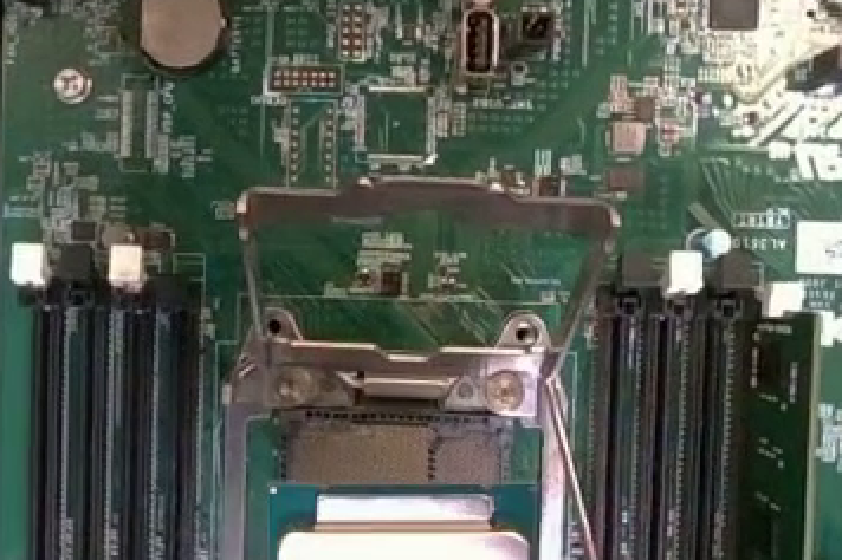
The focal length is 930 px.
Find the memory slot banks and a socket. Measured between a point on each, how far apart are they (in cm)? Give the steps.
Memory slot banks: pixel (112, 438), depth ≈ 20.9 cm
Socket: pixel (379, 443), depth ≈ 20.3 cm
Offset across the image ≈ 6.0 cm
Depth offset = 20.9 − 20.3 = 0.6 cm
Distance = √(offset across the image² + depth offset²) = √(6.0² + 0.6²) = 6.0 cm
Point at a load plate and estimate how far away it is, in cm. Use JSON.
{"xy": [426, 230], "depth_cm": 20.8}
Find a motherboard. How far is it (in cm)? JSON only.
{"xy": [355, 36], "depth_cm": 20.8}
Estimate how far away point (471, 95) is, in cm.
20.7
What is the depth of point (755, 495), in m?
0.197
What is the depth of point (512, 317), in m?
0.208
